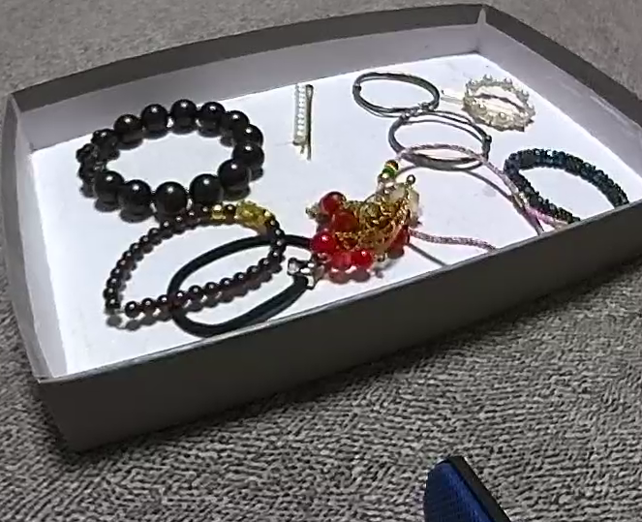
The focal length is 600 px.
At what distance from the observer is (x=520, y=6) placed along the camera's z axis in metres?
0.471

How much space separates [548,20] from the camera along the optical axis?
0.450m

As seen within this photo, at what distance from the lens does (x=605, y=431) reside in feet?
0.569

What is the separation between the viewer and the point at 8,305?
0.655 ft

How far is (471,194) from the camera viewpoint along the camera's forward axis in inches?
10.19

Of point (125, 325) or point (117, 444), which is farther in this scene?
point (125, 325)

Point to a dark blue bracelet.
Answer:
(565, 179)

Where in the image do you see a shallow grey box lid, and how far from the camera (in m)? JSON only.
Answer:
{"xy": [290, 389], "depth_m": 0.179}

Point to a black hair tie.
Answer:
[243,321]

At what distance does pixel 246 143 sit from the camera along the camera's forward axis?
260mm

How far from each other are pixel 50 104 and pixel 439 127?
0.196 metres

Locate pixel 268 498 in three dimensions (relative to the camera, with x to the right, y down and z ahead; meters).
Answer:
(-0.013, 0.064, 0.152)

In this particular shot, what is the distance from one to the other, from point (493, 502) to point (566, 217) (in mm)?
178

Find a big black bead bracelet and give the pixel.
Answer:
(169, 156)

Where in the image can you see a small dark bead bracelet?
[136,263]

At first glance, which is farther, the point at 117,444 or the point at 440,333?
the point at 440,333

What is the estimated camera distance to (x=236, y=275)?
208 millimetres

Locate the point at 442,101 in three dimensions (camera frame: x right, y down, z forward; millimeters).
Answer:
(69, -88, 320)

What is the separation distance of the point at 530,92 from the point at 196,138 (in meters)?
0.200

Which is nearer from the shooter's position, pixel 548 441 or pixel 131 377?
pixel 131 377

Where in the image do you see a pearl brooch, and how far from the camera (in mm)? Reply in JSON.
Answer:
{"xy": [500, 103], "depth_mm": 311}

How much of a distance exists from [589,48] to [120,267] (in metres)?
0.387

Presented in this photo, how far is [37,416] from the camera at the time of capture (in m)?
0.164
